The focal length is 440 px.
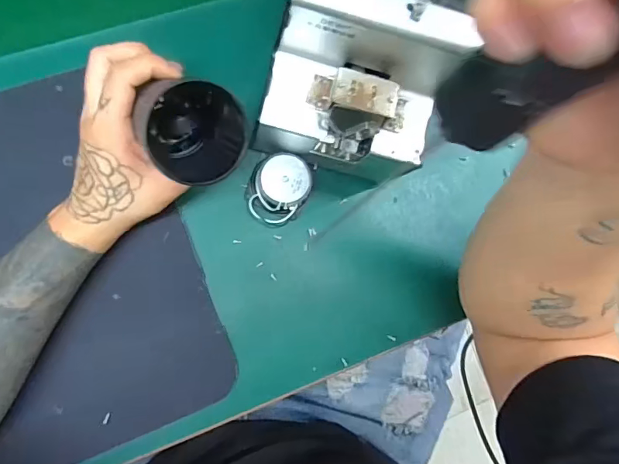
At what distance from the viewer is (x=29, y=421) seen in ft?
1.07

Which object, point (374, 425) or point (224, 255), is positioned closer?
point (224, 255)

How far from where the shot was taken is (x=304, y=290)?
1.272ft

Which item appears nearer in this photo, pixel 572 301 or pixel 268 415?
pixel 572 301

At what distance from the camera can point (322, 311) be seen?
390mm

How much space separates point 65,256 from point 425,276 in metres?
0.30

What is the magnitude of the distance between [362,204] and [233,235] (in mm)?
120

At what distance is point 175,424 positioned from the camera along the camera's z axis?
14.06 inches

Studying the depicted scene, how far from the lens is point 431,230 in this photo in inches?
16.38

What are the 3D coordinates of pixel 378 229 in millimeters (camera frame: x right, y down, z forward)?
(61, -2, 409)

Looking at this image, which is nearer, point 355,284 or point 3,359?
point 3,359

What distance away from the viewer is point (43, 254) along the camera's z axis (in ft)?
0.96

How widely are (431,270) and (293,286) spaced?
0.419ft

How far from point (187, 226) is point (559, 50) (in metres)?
0.30

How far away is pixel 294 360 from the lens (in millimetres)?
381

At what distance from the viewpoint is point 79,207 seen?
0.984 feet

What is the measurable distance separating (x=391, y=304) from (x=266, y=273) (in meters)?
0.12

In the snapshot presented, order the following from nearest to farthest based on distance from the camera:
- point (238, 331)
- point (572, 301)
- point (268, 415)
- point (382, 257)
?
1. point (572, 301)
2. point (238, 331)
3. point (382, 257)
4. point (268, 415)

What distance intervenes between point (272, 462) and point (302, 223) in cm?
20.7

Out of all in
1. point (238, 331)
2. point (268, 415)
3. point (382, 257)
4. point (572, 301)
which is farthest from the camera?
point (268, 415)

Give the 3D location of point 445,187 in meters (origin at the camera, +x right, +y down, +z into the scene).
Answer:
(0.123, -0.040, 0.413)

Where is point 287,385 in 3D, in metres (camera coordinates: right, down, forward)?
(-0.020, 0.129, 0.380)

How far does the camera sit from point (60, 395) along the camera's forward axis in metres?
0.33
